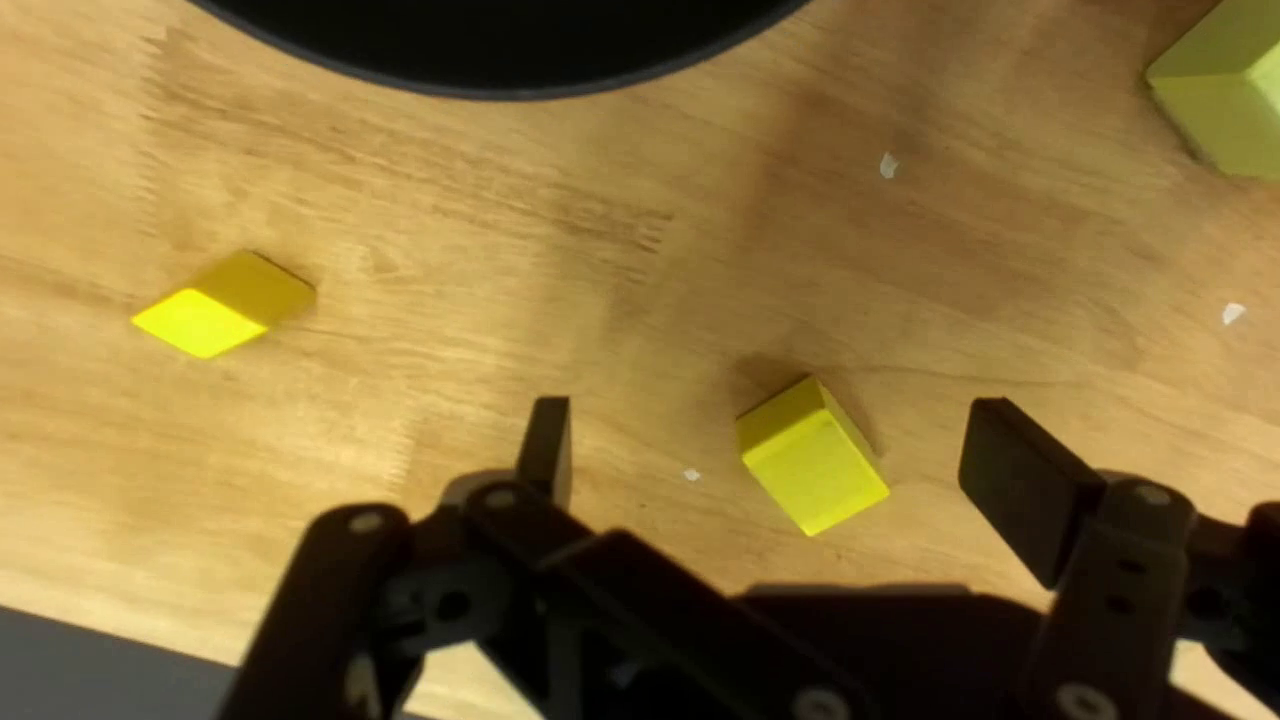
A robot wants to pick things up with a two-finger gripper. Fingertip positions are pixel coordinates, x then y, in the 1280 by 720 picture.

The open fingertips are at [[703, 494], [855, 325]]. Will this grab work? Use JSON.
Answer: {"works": true}

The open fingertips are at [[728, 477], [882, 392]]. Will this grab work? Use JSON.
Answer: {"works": true}

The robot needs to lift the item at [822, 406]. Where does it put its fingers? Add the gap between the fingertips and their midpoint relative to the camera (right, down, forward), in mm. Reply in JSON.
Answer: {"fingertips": [[737, 485], [884, 398]], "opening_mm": 51, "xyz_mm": [49, 24, 218]}

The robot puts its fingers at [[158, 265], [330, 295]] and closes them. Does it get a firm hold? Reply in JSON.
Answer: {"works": true}

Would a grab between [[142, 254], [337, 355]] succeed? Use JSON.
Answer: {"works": true}

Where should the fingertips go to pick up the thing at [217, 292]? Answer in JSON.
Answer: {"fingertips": [[207, 374], [287, 200]]}

